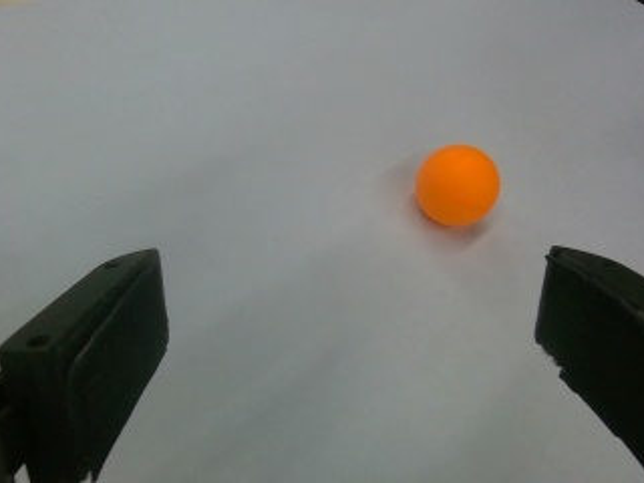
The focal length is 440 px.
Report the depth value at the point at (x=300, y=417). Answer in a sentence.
The point at (x=300, y=417) lies at roughly 16.3 centimetres from the camera.

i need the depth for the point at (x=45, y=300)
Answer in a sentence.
The distance from the camera to the point at (x=45, y=300) is 16.9 centimetres.

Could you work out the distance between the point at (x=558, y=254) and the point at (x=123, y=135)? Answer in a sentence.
The real-world distance between the point at (x=558, y=254) and the point at (x=123, y=135) is approximately 21.2 centimetres.

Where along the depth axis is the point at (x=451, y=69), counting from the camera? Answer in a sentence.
The point at (x=451, y=69) appears at a camera distance of 31.1 centimetres.

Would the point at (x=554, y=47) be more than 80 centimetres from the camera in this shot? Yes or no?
no

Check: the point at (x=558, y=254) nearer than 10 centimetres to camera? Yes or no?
yes

